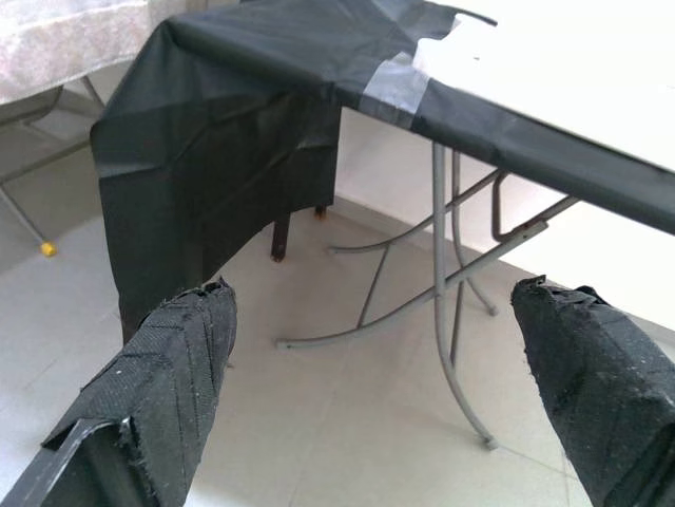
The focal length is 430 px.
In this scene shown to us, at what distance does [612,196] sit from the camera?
14.95 inches

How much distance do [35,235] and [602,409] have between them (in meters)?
1.28

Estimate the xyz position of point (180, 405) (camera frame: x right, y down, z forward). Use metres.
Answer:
(-0.028, 0.027, 0.073)

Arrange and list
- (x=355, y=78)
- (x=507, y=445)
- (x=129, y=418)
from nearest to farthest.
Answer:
(x=129, y=418), (x=355, y=78), (x=507, y=445)

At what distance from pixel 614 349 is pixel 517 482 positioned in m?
1.01

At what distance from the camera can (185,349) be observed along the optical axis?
75mm

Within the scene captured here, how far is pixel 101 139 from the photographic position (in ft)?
1.50

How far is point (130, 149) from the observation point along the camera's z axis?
1.571 feet

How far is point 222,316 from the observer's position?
94mm

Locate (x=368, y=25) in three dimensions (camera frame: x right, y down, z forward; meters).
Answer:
(0.040, -0.324, 0.610)

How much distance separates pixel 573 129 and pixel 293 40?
1.045ft

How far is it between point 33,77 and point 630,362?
0.87 m

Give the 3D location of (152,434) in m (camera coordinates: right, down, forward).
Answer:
(-0.029, 0.028, 0.064)

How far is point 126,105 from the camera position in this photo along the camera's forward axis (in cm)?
44.3

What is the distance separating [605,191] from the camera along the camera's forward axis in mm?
380

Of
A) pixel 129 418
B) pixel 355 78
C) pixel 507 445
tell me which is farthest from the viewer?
pixel 507 445

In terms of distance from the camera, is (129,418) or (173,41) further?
(173,41)

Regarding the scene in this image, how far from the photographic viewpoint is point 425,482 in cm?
85.7

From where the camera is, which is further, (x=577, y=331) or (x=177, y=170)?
(x=177, y=170)

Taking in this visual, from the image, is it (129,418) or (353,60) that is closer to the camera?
(129,418)

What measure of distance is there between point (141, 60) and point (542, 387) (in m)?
0.48

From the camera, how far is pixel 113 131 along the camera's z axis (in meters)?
0.46

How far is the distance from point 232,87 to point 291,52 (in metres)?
0.07
